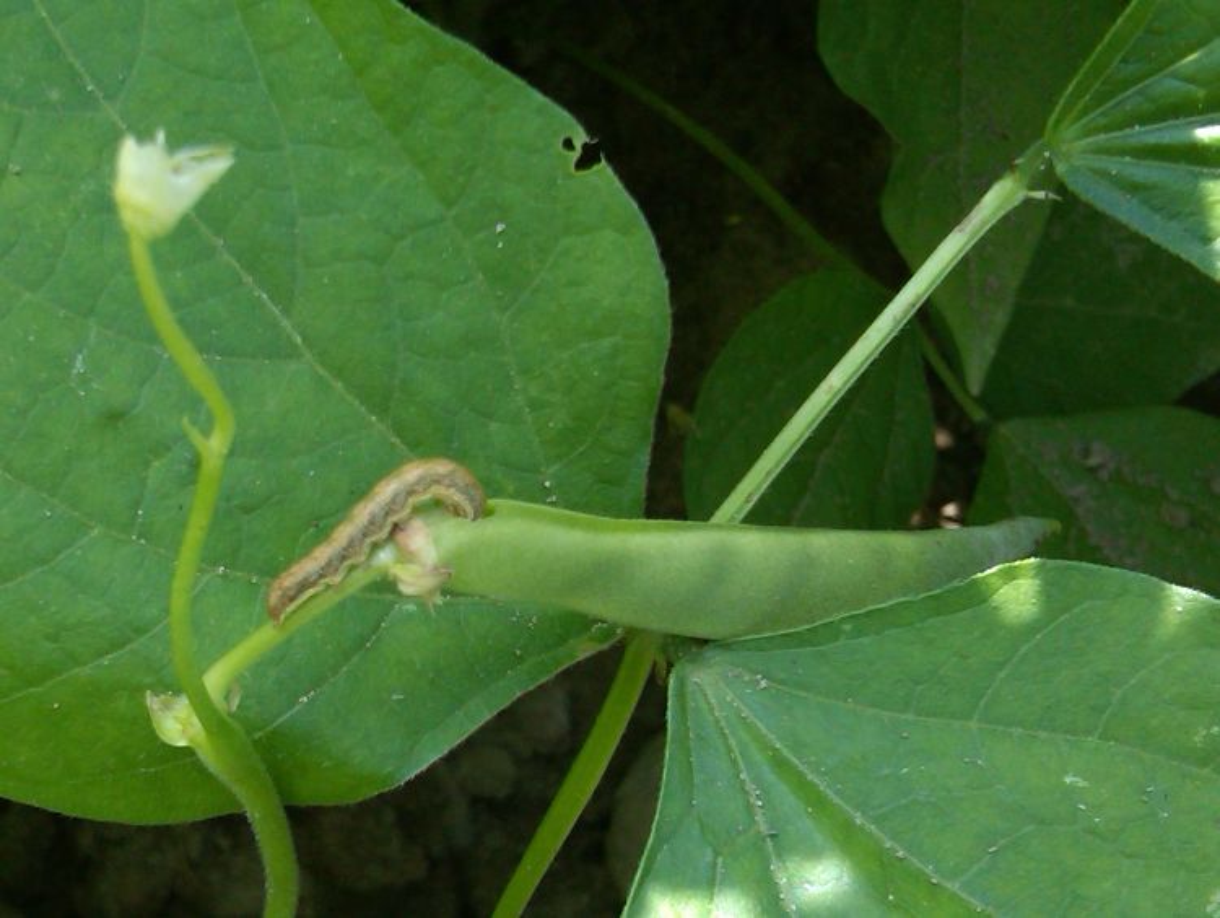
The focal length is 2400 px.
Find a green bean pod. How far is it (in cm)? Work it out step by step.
Position in the image: (705, 568)
Edge pixels: (441, 563), (1027, 554)
Size in pixels = √((1027 − 441)² + (563 − 554)²) = 586 px
True size ≈ 7.9 cm
Depth = focal length × true size / size in pixels = 2400 × 7.9 / 586 = 32.4 cm
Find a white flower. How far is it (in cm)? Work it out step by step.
Position in the image: (163, 183)
Edge pixels: (119, 205), (228, 147)
Size in pixels = √((228 − 119)² + (205 − 147)²) = 123 px
True size ≈ 1.3 cm
Depth = focal length × true size / size in pixels = 2400 × 1.3 / 123 = 25.4 cm
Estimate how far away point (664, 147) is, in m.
0.480
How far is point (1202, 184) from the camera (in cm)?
35.4
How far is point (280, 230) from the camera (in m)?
0.335
